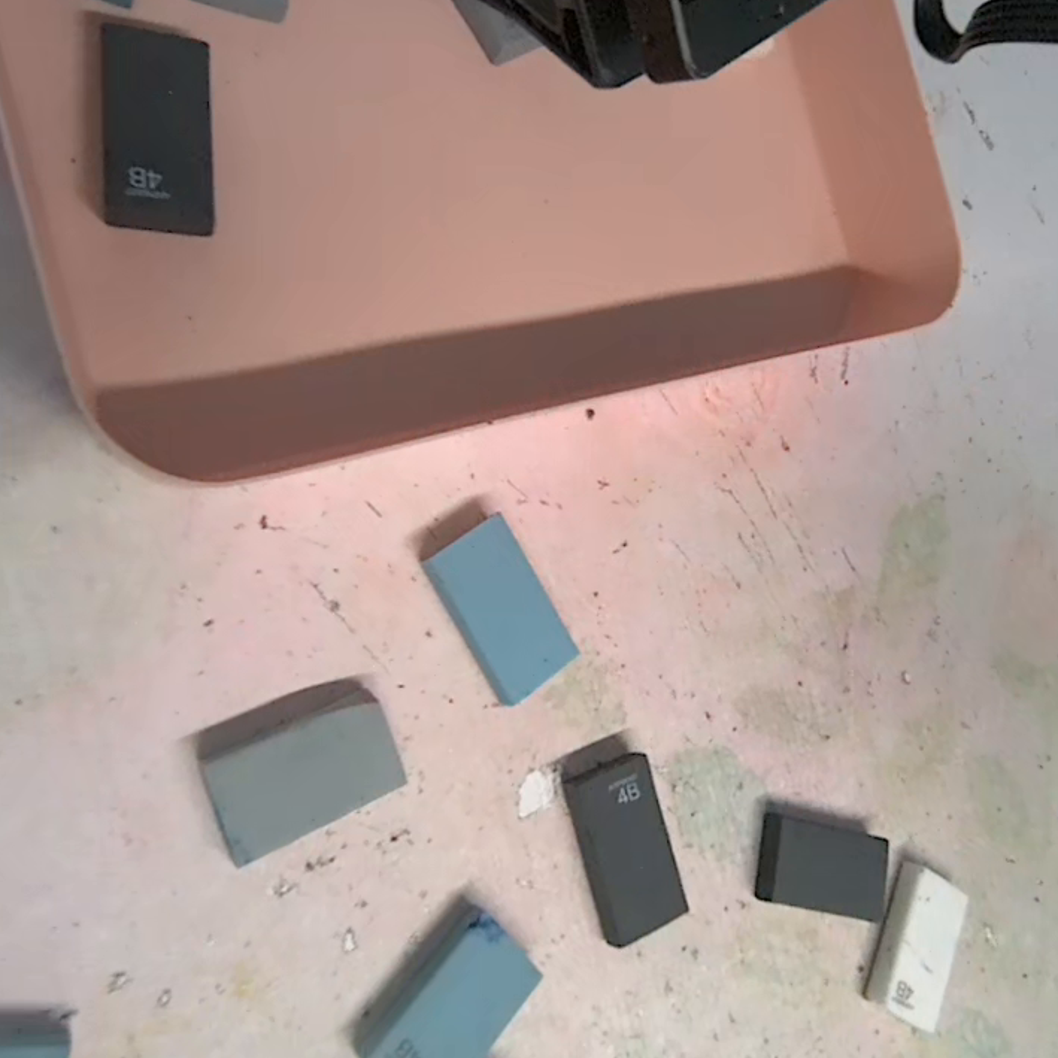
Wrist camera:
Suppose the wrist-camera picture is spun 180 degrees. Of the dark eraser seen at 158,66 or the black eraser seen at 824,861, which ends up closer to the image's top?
The black eraser.
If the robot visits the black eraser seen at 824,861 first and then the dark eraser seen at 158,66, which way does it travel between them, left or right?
Left.
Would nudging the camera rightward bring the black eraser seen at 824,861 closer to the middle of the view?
Yes.
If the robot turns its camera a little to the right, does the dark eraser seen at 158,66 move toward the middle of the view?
No.
